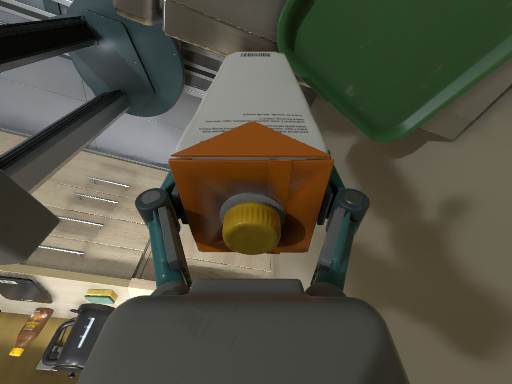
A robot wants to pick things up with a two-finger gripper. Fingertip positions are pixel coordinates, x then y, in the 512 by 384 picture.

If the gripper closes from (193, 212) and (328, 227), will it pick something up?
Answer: No

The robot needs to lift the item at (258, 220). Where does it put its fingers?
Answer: [[225, 165], [272, 255]]

